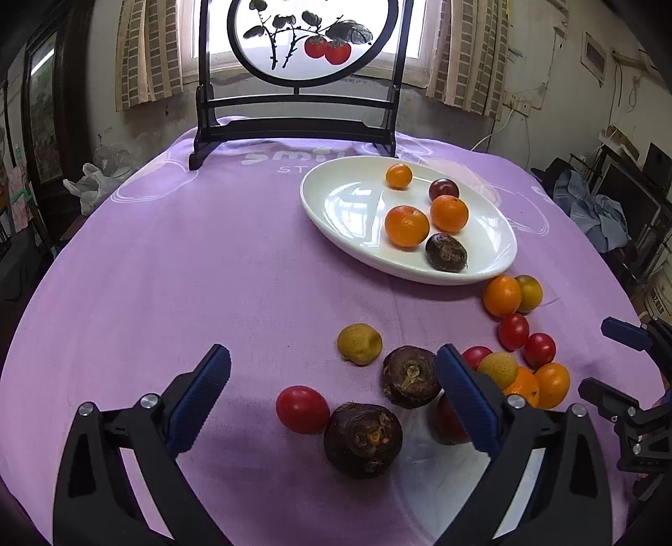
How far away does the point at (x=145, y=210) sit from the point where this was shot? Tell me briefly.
Estimated at 261mm.

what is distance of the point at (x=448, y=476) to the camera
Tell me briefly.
It's about 112mm away.

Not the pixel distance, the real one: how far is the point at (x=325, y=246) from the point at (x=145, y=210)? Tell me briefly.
It's about 242mm.

